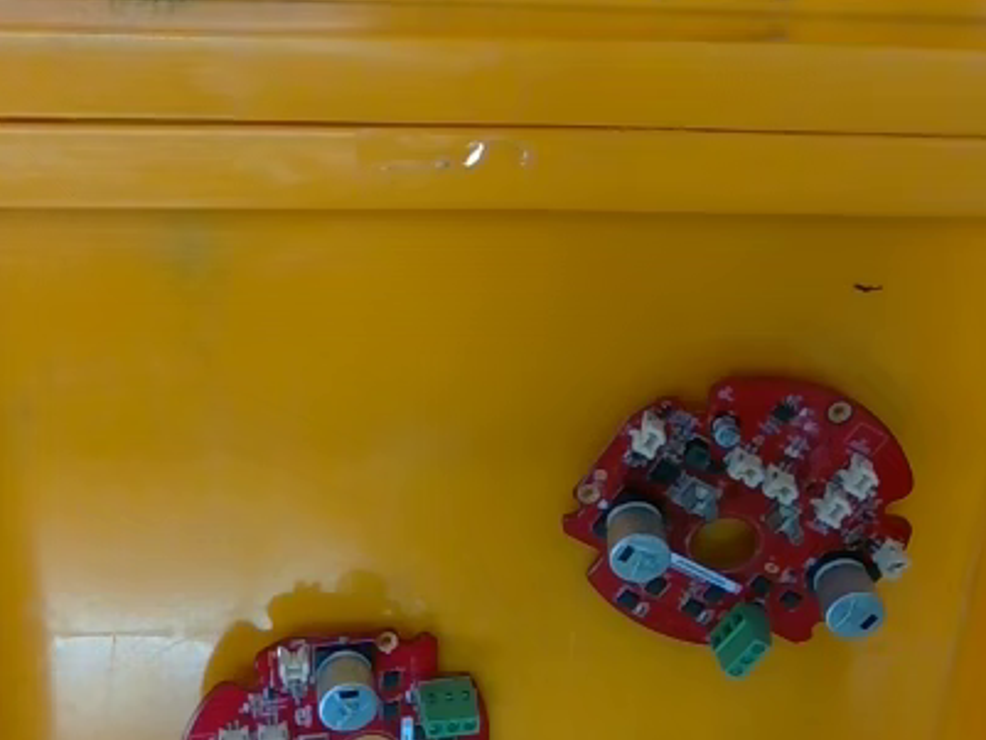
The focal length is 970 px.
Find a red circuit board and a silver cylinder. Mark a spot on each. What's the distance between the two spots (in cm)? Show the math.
Red circuit board: at (815, 436), depth: about 25.2 cm
Silver cylinder: at (347, 692), depth: about 26.1 cm
Offset in the image plane: about 14.2 cm
Depth offset = 26.1 - 25.2 = 0.9 cm
Total distance = sqrt(offset in the image plane^2 + depth offset^2) = sqrt(14.2^2 + 0.9^2) = 14.2 cm
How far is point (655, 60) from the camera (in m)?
0.170
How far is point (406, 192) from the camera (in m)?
0.175
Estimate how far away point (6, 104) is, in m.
0.166
